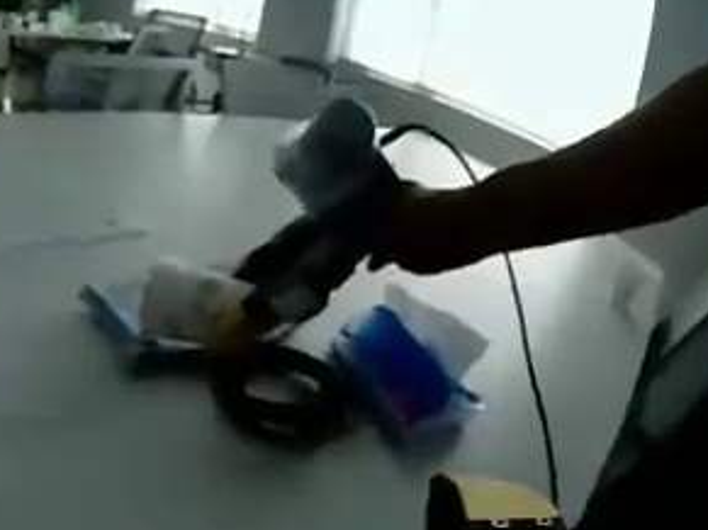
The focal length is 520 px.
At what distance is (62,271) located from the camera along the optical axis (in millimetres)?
444

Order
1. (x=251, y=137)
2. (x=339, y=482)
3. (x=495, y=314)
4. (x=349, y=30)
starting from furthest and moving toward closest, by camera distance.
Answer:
(x=349, y=30), (x=251, y=137), (x=495, y=314), (x=339, y=482)

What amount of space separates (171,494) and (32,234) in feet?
1.159

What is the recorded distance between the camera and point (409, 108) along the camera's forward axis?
2.551 meters

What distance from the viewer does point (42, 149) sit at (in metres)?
0.680

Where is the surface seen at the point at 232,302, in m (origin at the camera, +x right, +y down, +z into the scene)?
(-0.091, 0.029, 0.382)

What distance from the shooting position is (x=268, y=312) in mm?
354

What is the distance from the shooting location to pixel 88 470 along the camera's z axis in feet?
0.921

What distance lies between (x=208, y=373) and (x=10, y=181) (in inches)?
16.60

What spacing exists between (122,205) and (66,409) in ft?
1.129

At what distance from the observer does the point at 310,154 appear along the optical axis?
12.73 inches

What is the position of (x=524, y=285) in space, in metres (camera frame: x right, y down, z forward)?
(0.253, 0.031, 0.727)

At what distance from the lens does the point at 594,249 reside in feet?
3.261

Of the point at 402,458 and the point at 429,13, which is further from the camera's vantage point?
the point at 429,13

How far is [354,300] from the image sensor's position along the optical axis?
0.558 meters

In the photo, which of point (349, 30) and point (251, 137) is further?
point (349, 30)

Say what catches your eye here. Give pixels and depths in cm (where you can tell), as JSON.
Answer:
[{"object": "cable coil", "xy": [276, 397]}, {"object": "cup", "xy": [188, 297], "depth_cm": 38.3}]

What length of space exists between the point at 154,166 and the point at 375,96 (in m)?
2.119
